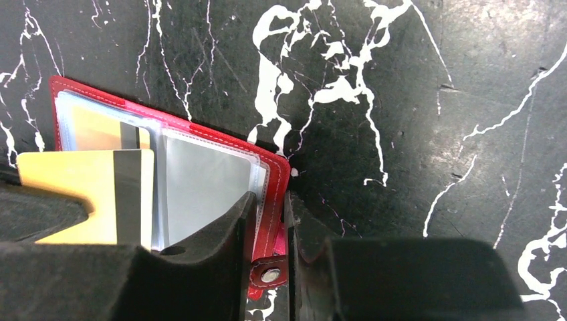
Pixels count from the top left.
### what is distance of the spot at (486, 27) to the camera
In centimetres, please.
9.8 centimeters.

### How far is the spot at (324, 53) from where the picture was taken, in centimetres?
11.9 centimeters.

### Work out how far the spot at (486, 27) is from the spot at (87, 217). In centimetres, please.
19.2 centimeters.

### I need the actual distance from the spot at (144, 89) to the spot at (465, 288), not the on-screen one. In centimetres, please.
16.6 centimeters.

